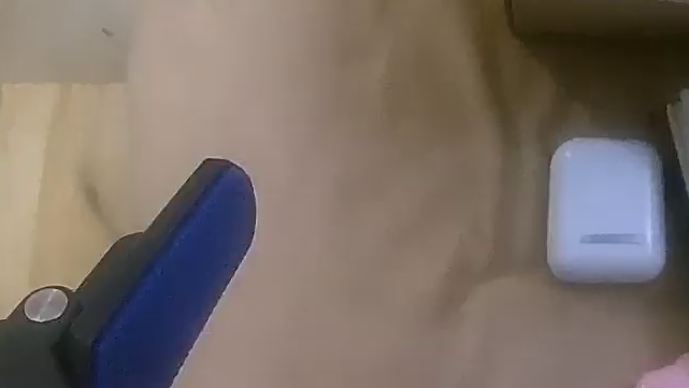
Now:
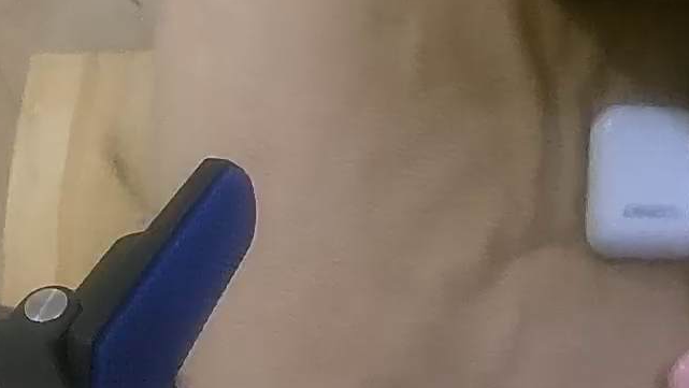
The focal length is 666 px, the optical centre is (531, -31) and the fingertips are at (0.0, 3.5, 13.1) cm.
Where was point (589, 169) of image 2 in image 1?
[549, 199]
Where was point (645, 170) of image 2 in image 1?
[603, 199]
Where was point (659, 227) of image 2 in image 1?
[618, 253]
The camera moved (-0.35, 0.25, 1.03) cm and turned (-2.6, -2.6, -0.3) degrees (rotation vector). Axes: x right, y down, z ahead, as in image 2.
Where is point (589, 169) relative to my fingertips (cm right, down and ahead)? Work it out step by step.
Same point in image 1: (549, 199)
Lens distortion: too large to triangulate
Estimated depth: about 22.4 cm
Right of the camera: about 2.0 cm
Down from the camera: about 6.9 cm
Offset = (right, down, depth) - fingertips = (2.0, 6.9, 22.4) - (0.0, 3.5, 13.1) = (2.0, 3.4, 9.3) cm
If I closed now, would that point be between the fingertips? no
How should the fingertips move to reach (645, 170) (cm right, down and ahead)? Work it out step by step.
Same point in image 1: (603, 199)
Lens distortion: too large to triangulate
Estimated depth: about 21.7 cm
Right of the camera: about 3.9 cm
Down from the camera: about 6.8 cm
Offset = (right, down, depth) - fingertips = (3.9, 6.8, 21.7) - (0.0, 3.5, 13.1) = (3.9, 3.3, 8.6) cm
If I closed now, would that point be between the fingertips? no
